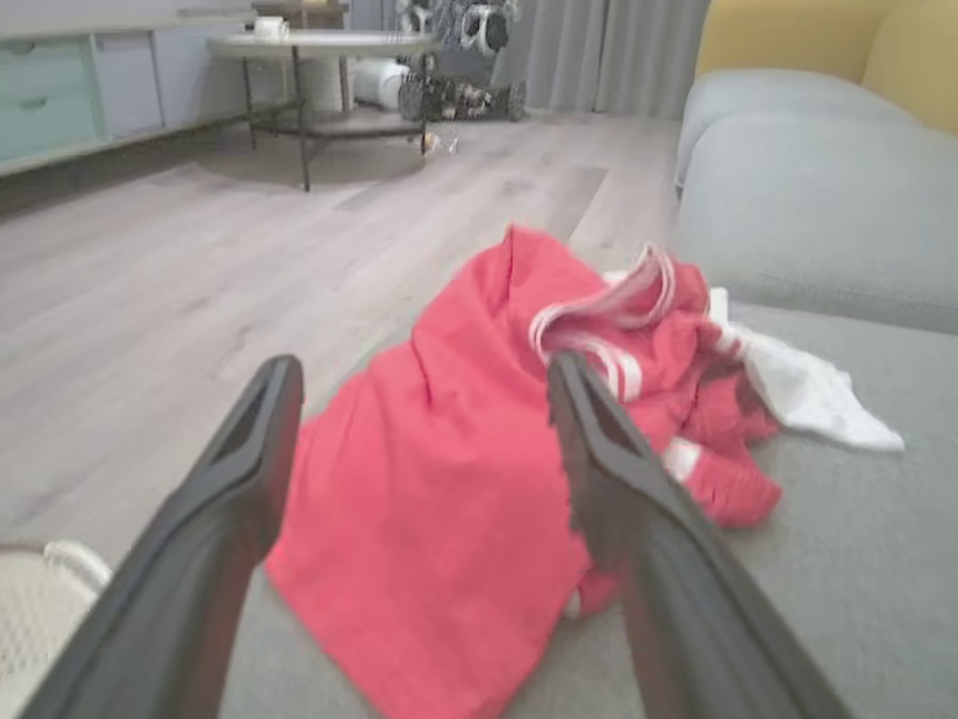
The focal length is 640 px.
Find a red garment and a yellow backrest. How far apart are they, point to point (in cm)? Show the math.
Red garment: pixel (429, 557), depth ≈ 25.6 cm
Yellow backrest: pixel (953, 35), depth ≈ 159.2 cm
Gap across the image ≈ 162.0 cm
Depth gap = 159.2 - 25.6 = 133.6 cm
Distance = sqrt(gap across the image^2 + depth gap^2) = sqrt(162.0^2 + 133.6^2) = 210.0 cm
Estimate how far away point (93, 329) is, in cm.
124.9
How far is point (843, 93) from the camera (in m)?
1.855
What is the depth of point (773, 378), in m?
0.349
